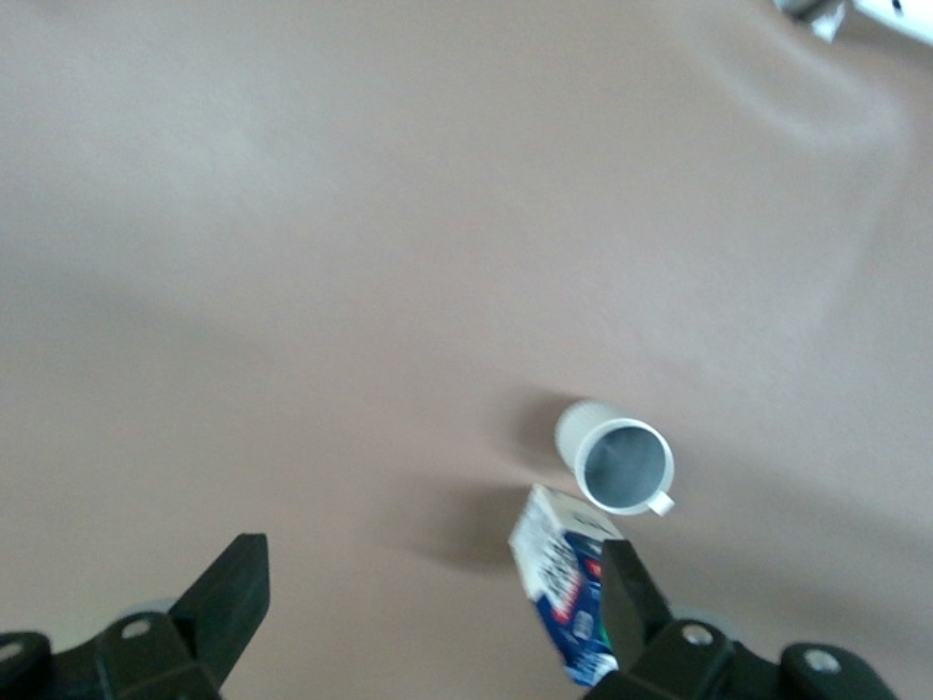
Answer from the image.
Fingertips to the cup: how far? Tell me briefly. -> Distance from the fingertips to the cup: 44.1 cm.
